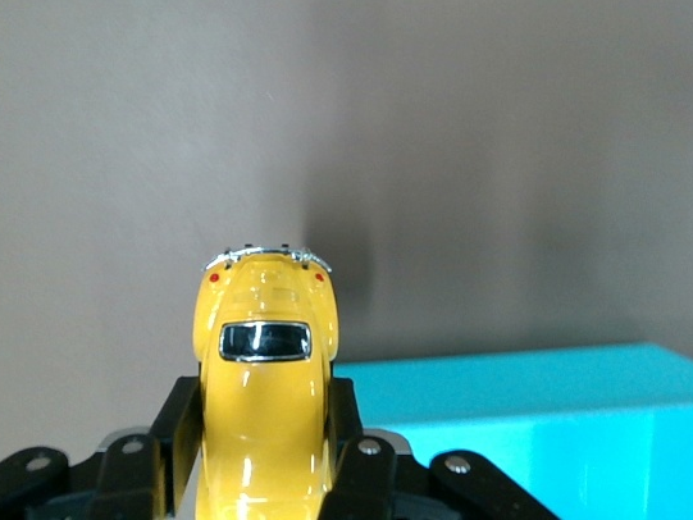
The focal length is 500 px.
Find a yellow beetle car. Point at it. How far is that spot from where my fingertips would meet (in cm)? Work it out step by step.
Where the fingertips would meet: at (263, 405), depth ≈ 16.4 cm
Yellow beetle car: at (267, 327), depth ≈ 14.4 cm
Forward = object depth − fingertip depth = 14.4 − 16.4 = -2.0 cm
Right of the fingertips ≈ 0.2 cm
Down from the fingertips ≈ -3.1 cm
Straight-line distance = √(forward² + right² + down²) = √((-2.0)² + 0.2² + (-3.1)²) = 3.7 cm
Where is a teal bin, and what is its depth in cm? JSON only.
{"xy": [593, 427], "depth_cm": 38.9}
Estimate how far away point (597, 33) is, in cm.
34.5
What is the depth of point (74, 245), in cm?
35.1
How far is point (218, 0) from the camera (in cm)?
33.0
